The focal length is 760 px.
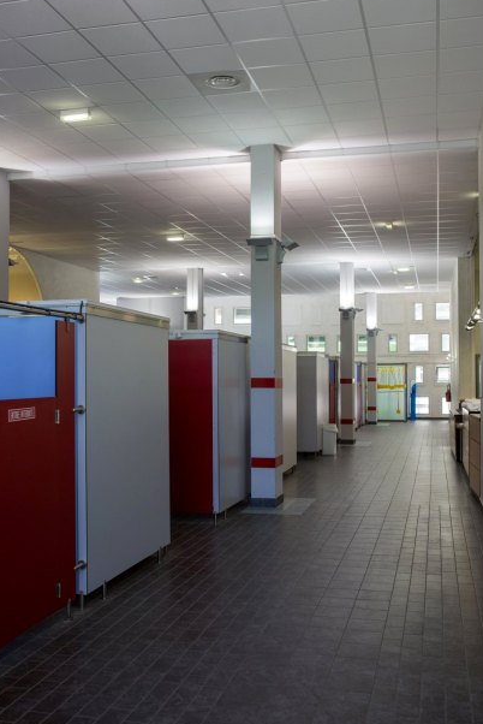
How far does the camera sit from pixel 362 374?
24.3m

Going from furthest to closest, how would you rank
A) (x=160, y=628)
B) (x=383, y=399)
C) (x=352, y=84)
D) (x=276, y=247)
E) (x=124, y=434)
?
(x=383, y=399)
(x=276, y=247)
(x=352, y=84)
(x=124, y=434)
(x=160, y=628)

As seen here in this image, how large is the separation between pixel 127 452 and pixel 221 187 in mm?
6314

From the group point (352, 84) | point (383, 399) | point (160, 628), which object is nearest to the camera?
point (160, 628)

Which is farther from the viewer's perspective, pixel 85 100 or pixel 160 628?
pixel 85 100

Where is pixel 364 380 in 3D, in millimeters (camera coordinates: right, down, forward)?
(4060, 614, 25127)

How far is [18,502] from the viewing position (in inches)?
162

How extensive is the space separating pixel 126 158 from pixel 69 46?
3.35 meters

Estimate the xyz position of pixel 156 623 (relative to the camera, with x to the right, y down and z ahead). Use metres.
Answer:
(-0.51, 1.56, 4.56)

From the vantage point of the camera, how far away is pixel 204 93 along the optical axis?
7.31 m

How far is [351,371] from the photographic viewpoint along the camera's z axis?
17548 mm

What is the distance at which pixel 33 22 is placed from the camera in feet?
19.2

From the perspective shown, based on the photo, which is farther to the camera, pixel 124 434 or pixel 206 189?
pixel 206 189

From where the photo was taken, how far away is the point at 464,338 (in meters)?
16.4

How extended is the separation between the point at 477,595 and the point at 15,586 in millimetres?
3021

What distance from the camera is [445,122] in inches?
322

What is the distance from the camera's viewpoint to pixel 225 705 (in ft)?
11.1

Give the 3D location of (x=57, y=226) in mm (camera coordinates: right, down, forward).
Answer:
(-3369, -2469, 13914)

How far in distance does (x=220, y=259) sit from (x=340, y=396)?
14.0 feet

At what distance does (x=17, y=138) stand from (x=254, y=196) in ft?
9.20

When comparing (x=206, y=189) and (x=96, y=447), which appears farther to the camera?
(x=206, y=189)

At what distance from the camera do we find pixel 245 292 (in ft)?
83.6

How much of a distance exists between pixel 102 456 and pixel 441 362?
25.2 metres
